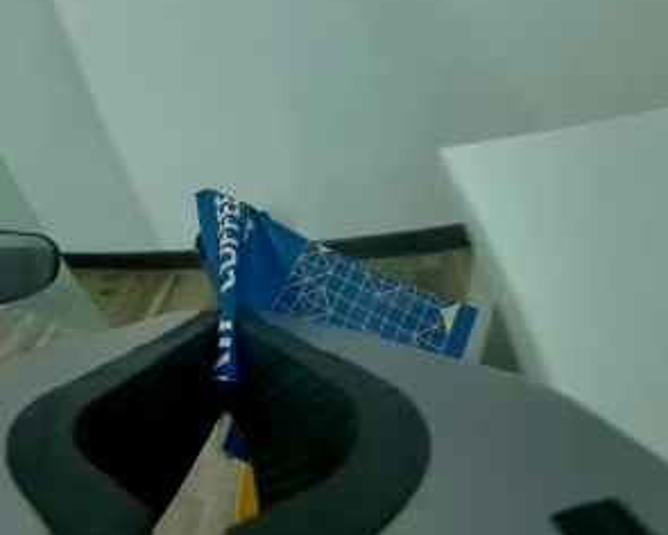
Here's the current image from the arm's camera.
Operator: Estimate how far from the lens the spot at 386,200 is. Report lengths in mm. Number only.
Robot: 1110
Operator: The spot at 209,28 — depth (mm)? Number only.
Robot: 713
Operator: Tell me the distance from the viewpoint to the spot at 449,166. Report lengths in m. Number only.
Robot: 0.250
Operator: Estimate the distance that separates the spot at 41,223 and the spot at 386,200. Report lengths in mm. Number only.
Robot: 1520
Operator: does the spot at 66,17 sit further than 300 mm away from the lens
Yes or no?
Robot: yes
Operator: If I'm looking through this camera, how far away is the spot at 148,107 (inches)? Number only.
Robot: 34.2
